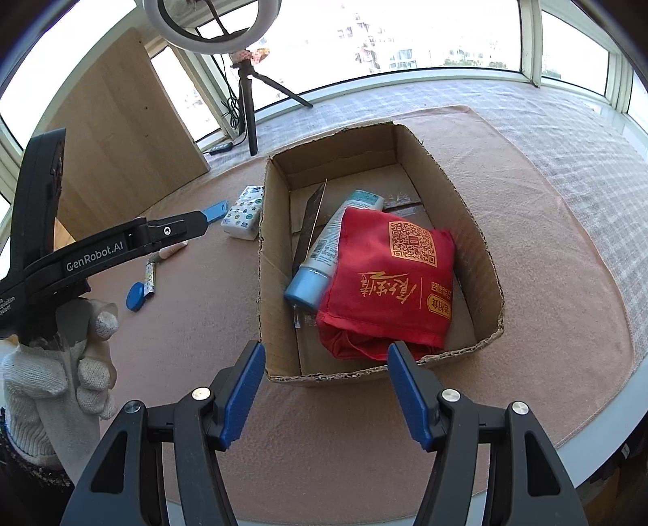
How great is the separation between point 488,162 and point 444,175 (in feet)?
0.520

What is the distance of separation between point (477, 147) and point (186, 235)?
38.5 cm

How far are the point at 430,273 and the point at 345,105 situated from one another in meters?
0.455

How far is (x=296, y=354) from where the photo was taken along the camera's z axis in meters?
0.212

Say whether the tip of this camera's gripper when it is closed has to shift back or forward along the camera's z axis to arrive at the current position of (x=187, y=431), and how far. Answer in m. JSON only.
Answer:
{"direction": "back", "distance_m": 0.076}

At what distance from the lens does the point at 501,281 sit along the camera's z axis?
0.195 meters

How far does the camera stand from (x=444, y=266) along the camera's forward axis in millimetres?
171

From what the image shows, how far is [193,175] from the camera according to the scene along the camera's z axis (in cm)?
45.0

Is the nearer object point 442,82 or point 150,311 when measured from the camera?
point 150,311

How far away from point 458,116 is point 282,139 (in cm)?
33.3

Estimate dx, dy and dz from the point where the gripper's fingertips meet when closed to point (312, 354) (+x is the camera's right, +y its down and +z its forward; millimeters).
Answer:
(-12, 28, 84)

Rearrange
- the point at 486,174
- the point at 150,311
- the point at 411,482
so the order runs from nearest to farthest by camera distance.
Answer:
1. the point at 411,482
2. the point at 486,174
3. the point at 150,311

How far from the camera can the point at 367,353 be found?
0.538 feet

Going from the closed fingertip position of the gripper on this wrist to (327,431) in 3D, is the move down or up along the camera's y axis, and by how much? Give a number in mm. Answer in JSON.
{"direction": "down", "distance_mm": 89}

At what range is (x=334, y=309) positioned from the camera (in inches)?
6.59

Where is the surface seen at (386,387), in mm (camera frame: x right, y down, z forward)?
(50, 87, 187)

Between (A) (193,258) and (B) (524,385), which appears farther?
(A) (193,258)

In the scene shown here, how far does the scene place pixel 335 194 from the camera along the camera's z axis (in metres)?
0.294

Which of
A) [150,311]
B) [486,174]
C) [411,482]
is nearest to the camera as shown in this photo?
[411,482]

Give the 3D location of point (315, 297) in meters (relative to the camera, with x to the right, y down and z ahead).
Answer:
(-0.008, 0.014, 0.205)

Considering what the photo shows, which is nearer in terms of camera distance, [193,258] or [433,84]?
[193,258]

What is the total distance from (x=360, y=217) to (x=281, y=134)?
1.159 feet

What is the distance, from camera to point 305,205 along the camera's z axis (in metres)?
0.299

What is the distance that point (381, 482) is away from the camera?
148 mm

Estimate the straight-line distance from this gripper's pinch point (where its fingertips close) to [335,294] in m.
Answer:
0.050

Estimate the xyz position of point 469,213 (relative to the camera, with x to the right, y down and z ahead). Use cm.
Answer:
(11.1, -5.2, 16.4)

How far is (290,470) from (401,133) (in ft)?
1.204
